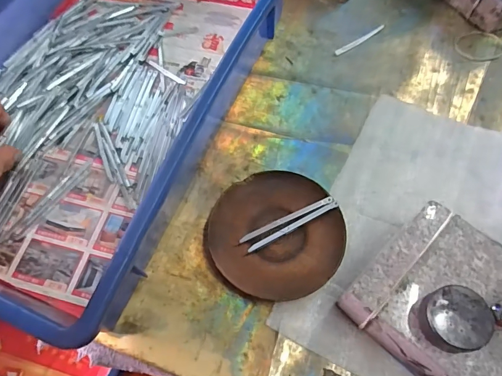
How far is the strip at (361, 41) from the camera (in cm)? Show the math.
Opposite edges: (334, 54), (384, 27)
True size ≈ 6.6 cm
Size in pixels = √((384 − 334)² + (54 − 27)²) = 57 px
Focal length ≈ 380 px
Distance = focal length × true size ÷ size in pixels = 380 × 6.6 ÷ 57 = 44.0 cm
